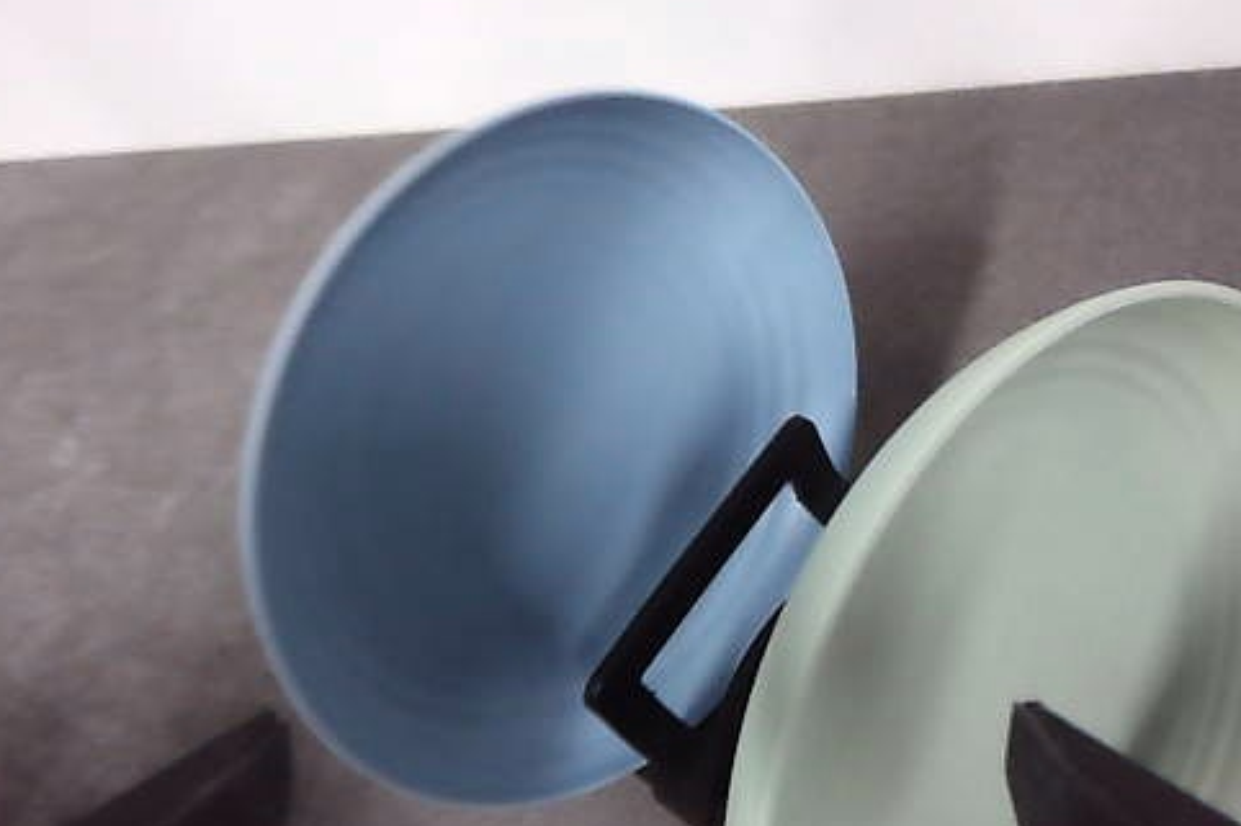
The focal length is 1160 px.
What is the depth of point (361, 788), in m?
0.420
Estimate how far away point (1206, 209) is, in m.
0.429
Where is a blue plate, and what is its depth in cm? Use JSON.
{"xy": [554, 335], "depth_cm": 33.0}
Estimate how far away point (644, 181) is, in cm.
32.6
